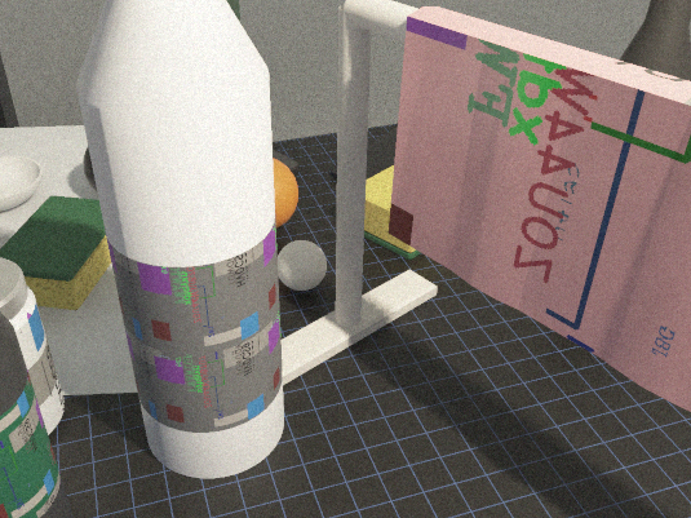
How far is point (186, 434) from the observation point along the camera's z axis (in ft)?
1.365

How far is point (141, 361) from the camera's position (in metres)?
0.397

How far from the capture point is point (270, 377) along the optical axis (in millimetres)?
423

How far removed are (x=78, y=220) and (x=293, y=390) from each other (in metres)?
0.246

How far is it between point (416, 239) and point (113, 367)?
0.237m

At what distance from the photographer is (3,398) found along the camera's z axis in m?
0.320

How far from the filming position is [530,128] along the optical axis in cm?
34.0

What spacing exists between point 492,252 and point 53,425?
0.289m

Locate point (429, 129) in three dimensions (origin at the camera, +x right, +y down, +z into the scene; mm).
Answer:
(43, -67, 387)

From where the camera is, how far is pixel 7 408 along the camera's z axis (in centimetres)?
32.4

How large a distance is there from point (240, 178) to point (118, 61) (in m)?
0.073

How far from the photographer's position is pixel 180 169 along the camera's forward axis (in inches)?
12.54

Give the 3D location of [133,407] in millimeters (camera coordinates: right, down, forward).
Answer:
(-140, 98, 482)

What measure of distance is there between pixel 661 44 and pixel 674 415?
0.906 feet

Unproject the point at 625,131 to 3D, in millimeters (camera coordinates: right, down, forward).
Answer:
(113, -52, 306)

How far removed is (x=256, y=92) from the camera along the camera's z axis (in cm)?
32.4

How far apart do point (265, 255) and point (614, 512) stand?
0.246 meters

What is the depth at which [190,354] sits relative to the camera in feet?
1.246
